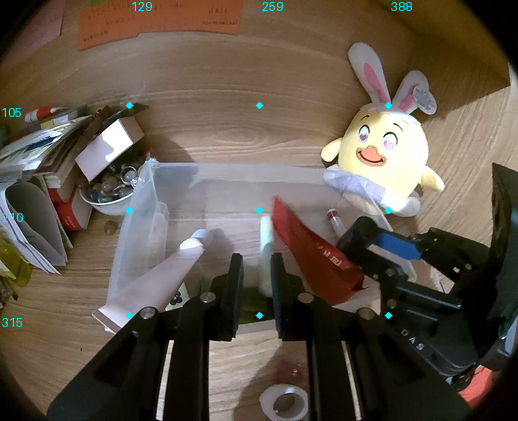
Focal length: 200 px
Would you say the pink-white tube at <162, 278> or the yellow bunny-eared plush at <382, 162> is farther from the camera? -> yellow bunny-eared plush
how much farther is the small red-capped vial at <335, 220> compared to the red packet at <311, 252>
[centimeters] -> 7.6
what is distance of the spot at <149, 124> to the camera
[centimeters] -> 22.1
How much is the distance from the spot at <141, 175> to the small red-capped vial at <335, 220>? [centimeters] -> 24.4
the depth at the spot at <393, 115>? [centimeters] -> 21.4
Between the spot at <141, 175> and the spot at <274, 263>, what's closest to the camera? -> spot at <274, 263>
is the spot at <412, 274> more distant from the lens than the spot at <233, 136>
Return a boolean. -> False
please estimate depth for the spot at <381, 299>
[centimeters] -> 10.7
